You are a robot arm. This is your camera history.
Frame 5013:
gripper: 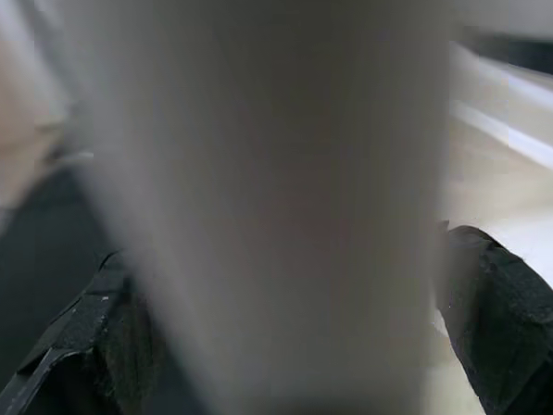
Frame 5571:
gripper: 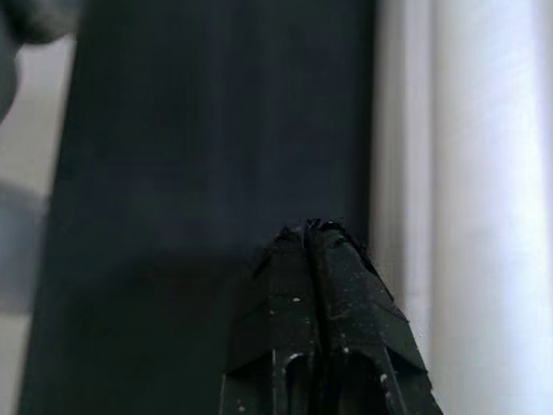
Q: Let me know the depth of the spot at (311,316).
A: 6.4 cm
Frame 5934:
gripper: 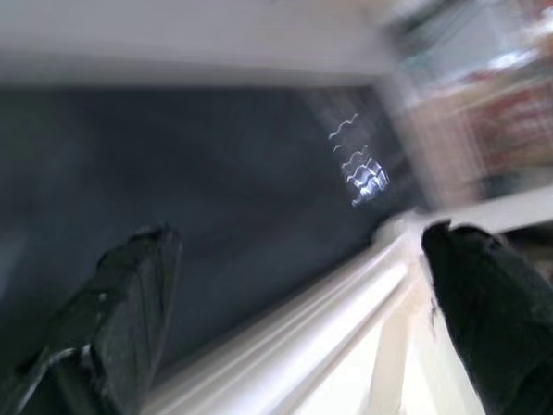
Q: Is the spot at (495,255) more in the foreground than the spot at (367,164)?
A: Yes
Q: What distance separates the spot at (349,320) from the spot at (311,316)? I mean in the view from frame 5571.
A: 0.7 cm
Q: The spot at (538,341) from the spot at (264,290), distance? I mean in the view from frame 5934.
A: 22.4 cm
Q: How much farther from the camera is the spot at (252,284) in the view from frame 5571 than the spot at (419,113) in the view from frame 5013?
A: 3.4 cm
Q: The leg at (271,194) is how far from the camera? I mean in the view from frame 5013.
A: 5.1 cm
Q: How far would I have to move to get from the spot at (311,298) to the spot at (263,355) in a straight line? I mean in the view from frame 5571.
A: 1.3 cm
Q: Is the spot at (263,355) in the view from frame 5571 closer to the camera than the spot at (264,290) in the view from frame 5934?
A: Yes
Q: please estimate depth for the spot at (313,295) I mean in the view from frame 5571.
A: 6.7 cm
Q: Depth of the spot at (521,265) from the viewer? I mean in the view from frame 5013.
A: 7.8 cm
